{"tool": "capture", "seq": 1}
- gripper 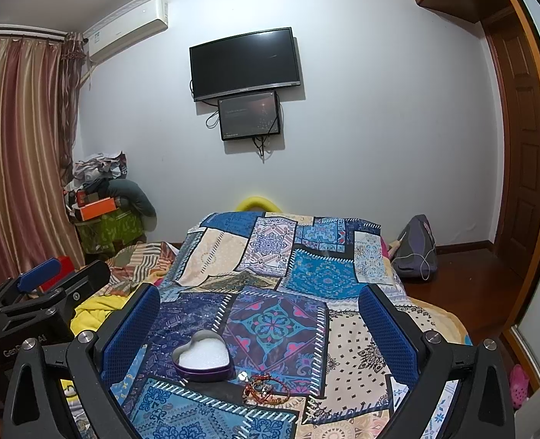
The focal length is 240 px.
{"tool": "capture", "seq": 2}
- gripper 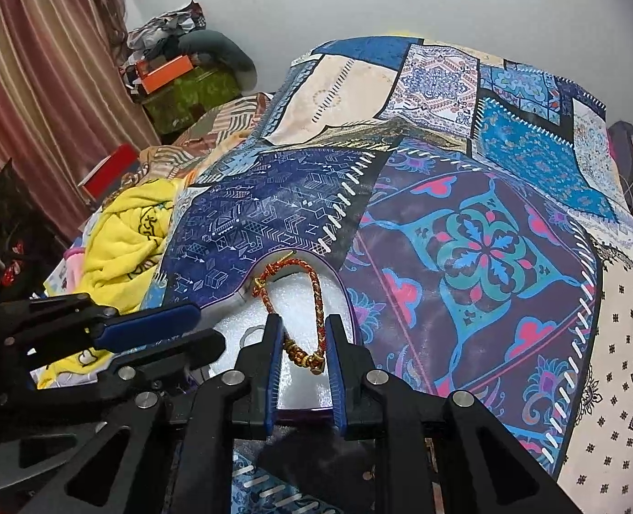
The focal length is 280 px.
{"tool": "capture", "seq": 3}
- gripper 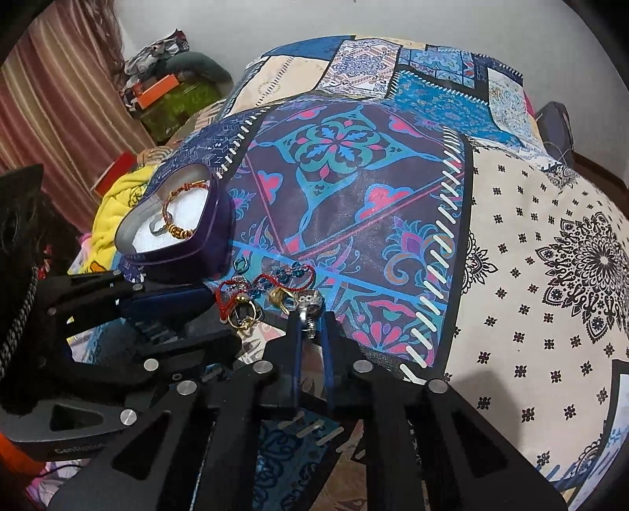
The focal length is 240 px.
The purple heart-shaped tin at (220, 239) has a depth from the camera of 0.5ft.
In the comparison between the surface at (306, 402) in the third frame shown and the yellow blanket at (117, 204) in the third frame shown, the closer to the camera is the surface at (306, 402) in the third frame shown.
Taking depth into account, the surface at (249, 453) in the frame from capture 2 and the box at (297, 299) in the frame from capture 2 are 0.3ft apart.
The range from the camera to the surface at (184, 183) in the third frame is 0.6ft.
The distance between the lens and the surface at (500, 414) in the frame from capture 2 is 0.4ft.
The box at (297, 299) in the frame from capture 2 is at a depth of 0.5ft.
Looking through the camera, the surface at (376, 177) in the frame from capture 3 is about 0.5ft away.
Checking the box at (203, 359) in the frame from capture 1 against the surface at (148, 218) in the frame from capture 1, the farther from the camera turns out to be the surface at (148, 218) in the frame from capture 1.
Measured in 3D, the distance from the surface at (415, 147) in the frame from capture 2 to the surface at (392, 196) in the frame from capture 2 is 0.3ft.
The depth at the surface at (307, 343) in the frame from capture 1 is 1.2ft.
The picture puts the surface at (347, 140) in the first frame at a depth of 4.8ft.
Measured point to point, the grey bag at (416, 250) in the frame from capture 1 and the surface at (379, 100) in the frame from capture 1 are 3.3ft apart.
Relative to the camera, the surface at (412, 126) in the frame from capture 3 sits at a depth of 0.6ft.
